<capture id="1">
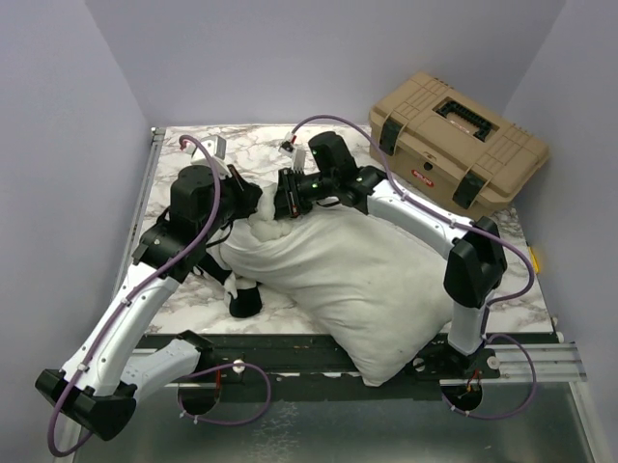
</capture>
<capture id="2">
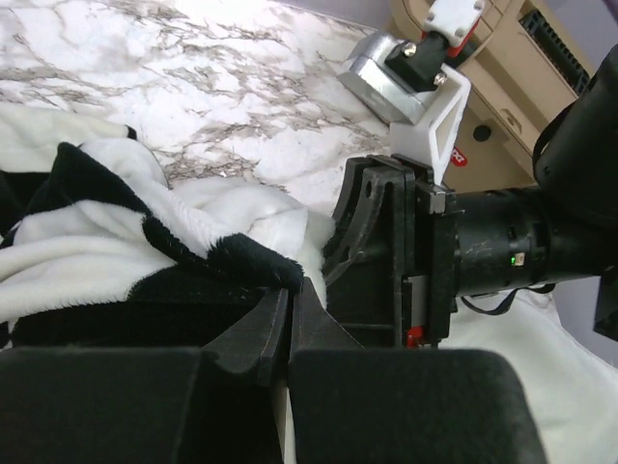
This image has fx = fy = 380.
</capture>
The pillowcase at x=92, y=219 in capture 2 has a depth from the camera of 0.15 m.
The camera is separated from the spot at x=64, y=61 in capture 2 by 0.42 m.
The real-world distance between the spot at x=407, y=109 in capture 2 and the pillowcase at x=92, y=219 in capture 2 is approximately 0.14 m.
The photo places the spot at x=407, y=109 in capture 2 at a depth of 0.18 m.
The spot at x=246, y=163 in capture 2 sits 0.50 m from the camera.
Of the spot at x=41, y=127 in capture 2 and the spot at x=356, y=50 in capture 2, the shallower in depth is the spot at x=356, y=50 in capture 2.
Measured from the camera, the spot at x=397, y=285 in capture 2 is 0.18 m away.
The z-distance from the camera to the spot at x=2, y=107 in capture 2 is 0.38 m.
